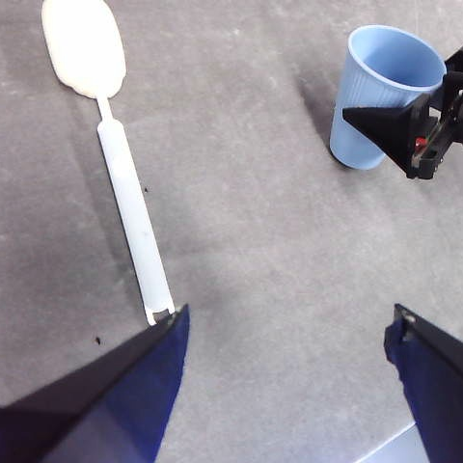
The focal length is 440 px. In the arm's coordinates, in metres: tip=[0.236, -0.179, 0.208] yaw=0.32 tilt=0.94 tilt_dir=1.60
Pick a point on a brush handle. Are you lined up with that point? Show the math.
Brush handle: at (130, 203)
Going straight down, the gripper lands at: (184, 411)
Error right in the image ≈ -0.058 m
Error up in the image ≈ 0.140 m
Image right, in the arm's axes = (cos(yaw), sin(yaw)) = (cos(0.32), sin(0.32)) = (0.949, 0.315)
Image up, in the arm's axes = (-sin(yaw), cos(yaw)) = (-0.315, 0.949)
Move = error right × image right + error up × image up = -0.058 × (0.949, 0.315) + 0.140 × (-0.315, 0.949) = (-0.099, 0.115) m
Goal = tip + move = (0.236, -0.179) + (-0.099, 0.115) = (0.137, -0.064) m
Length of the move = √((-0.099)² + 0.115²) = 0.152 m
Lined up (within 0.02 m)? 0.152 ≥ 0.02, so no
